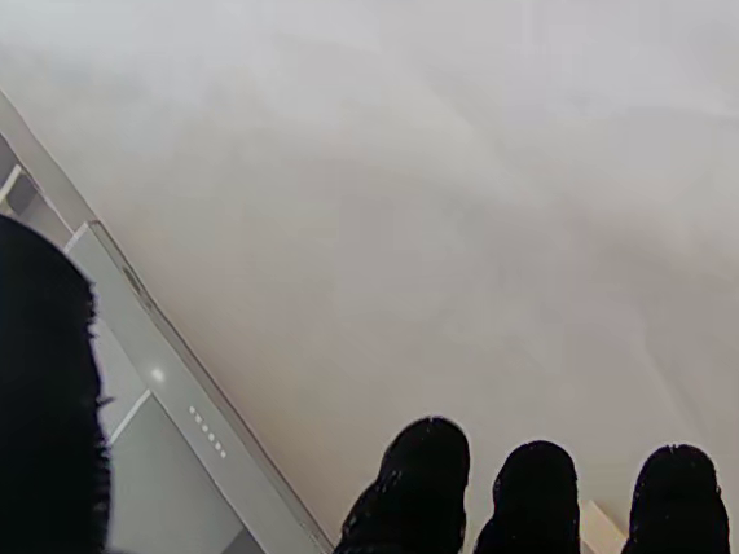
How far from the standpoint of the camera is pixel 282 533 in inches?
25.73

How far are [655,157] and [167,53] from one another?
1.648 feet

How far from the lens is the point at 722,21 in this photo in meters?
0.477

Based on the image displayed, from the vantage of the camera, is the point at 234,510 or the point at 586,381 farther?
the point at 234,510

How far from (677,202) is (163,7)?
0.551 metres

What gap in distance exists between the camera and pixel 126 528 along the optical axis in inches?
29.74

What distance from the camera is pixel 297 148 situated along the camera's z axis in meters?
0.671

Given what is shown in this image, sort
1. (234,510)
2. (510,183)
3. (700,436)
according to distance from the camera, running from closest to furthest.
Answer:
(700,436), (510,183), (234,510)

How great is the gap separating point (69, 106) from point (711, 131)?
66.8 centimetres

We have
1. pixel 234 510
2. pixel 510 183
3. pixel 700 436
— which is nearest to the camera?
pixel 700 436

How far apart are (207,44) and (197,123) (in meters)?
0.078

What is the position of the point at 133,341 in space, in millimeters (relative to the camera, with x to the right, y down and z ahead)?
(-234, 65, 763)

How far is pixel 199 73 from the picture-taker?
73.0 centimetres

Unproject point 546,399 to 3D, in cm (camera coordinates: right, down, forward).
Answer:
(13.9, 9.5, 53.5)

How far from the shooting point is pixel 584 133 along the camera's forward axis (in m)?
0.530

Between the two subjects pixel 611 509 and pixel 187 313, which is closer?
pixel 611 509

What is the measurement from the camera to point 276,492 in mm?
660

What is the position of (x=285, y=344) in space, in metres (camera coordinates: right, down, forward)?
(-0.073, 0.062, 0.669)

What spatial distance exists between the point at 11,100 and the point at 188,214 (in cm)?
29.7

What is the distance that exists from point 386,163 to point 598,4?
0.217 metres

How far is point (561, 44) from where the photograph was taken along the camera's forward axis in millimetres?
540

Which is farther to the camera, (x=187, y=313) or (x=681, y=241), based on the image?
(x=187, y=313)

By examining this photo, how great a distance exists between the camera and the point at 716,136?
1.571 ft
